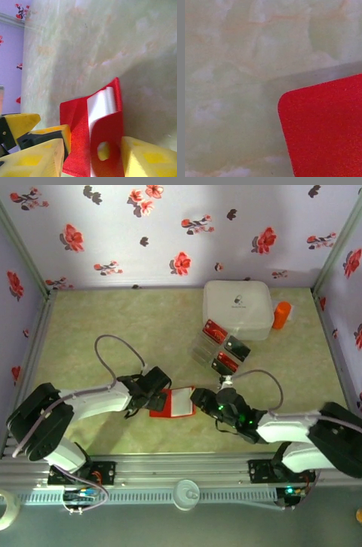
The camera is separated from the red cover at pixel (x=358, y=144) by ten centimetres.
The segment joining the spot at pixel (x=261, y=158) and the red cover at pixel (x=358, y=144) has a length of four centimetres.
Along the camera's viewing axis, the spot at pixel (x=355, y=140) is ten centimetres out.
